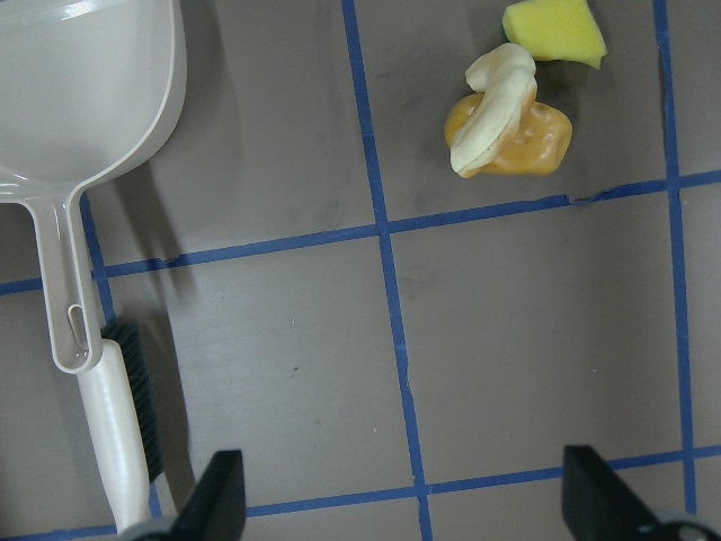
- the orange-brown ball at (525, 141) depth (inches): 14.5
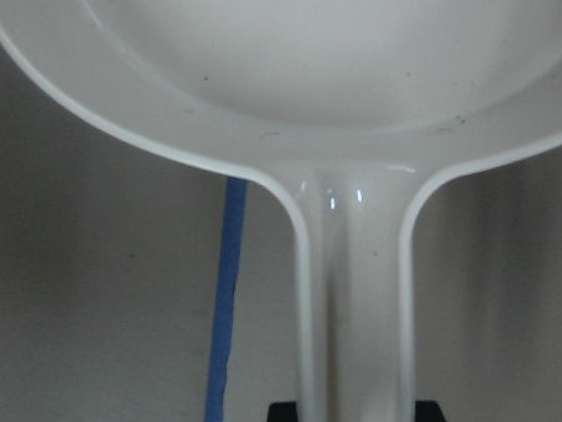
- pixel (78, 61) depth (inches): 6.9
